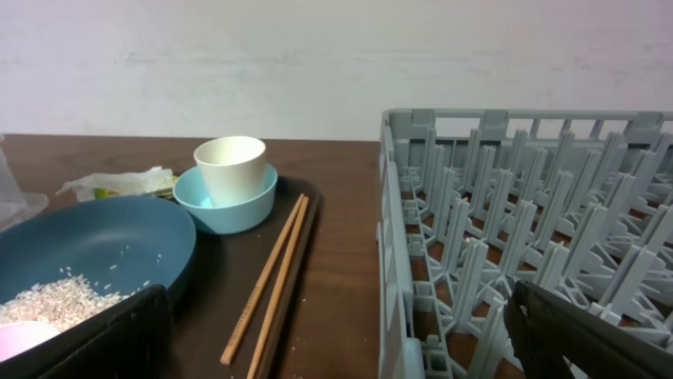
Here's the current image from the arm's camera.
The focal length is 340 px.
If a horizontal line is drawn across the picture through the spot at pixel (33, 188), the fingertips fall below it.
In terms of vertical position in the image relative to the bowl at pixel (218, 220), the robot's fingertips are further down.
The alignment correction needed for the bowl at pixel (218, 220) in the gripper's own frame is 0.126 metres to the left and 0.113 metres down.
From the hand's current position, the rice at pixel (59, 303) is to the left.
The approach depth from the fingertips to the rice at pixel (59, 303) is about 0.155 metres.
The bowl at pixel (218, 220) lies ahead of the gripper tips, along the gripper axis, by 0.246 metres.
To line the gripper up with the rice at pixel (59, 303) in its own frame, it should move 0.243 metres to the left and 0.145 metres down.
